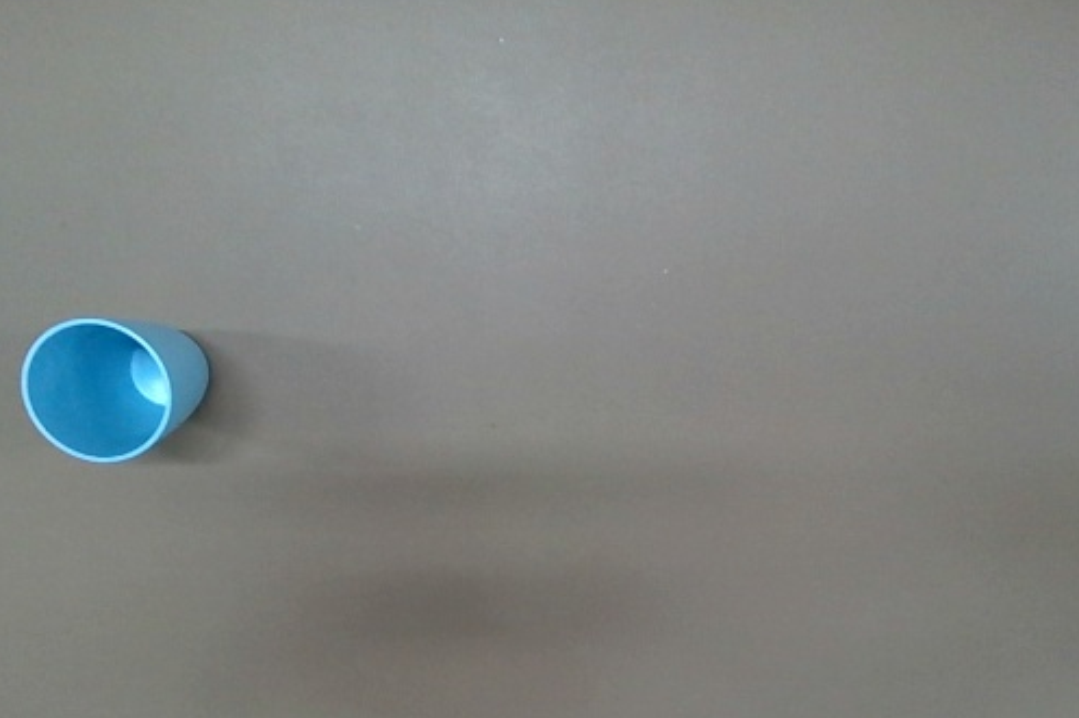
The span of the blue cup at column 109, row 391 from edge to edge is 10.7 cm.
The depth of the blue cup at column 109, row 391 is 52.3 cm.
